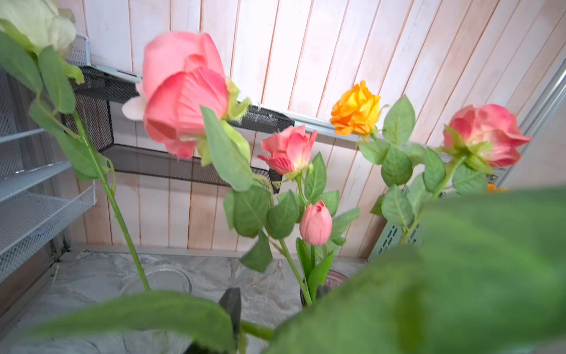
How far is the orange rose at pixel [356, 108] beyond where the jaws currently end, along the gripper axis? (Unit: cm)
Estimated 20.5 centimeters.
How should I move, left or right, to get my gripper in line with the stem at pixel [85, 138]?
Left.
Q: in the tool frame, how should the end effector translate to align with the orange rose at pixel [356, 108]? (Unit: cm)
Slide 10.2 centimeters to the right and 5.1 centimeters up.
Estimate how far from the lens the stem at pixel [85, 138] is. (Unit: cm)
Somewhere near 19.2 centimeters.
Up-down offset from the TCP line to the stem at pixel [85, 138], per the wrist camera? (Unit: cm)
Shift 3.6 centimeters up to line up.
